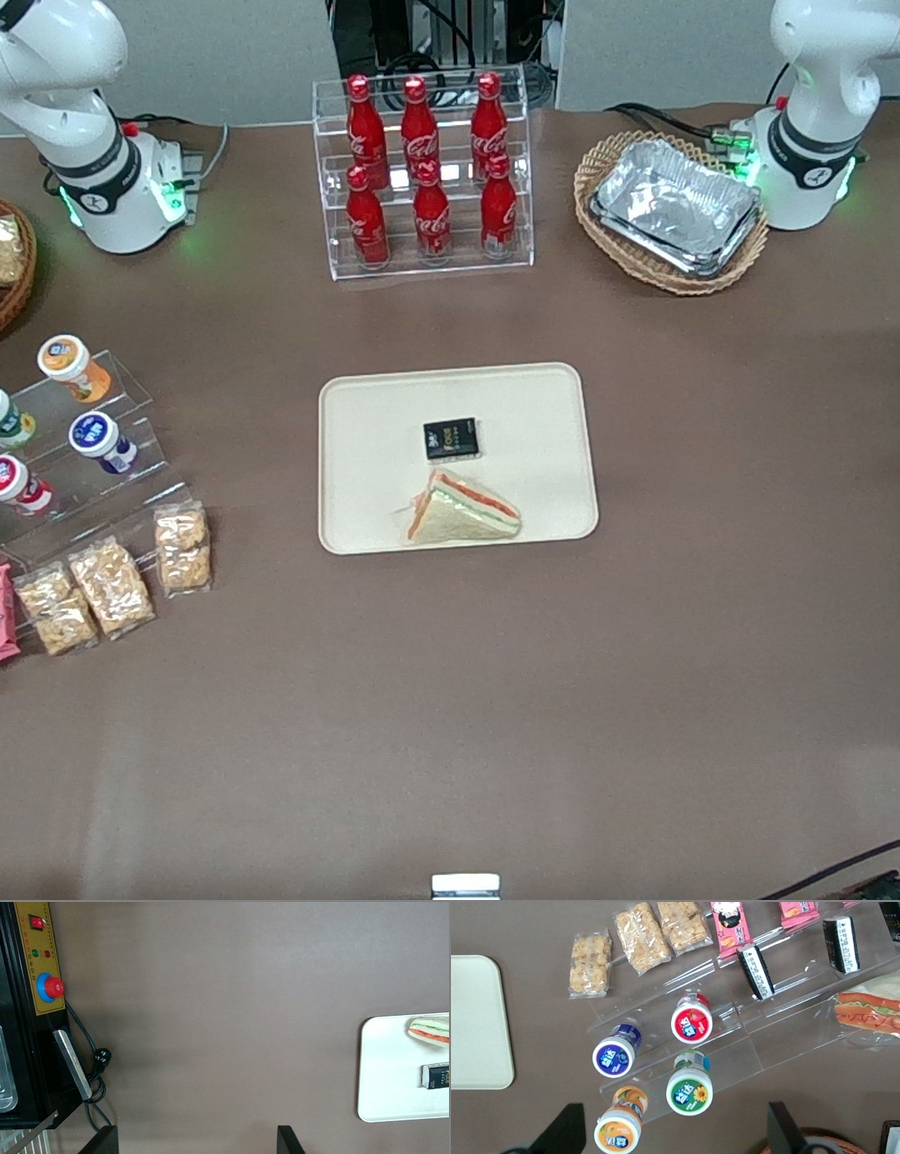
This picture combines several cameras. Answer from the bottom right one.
Give me the range from the camera to the green gum seen at [688, 1091].
(A) 37 centimeters
(B) 135 centimeters
(C) 87 centimeters
(D) 57 centimeters

A

For this frame, decide whether the end effector is aligned with the green gum seen at [688, 1091] to within 3.6 centimeters.
(A) Yes
(B) No

B

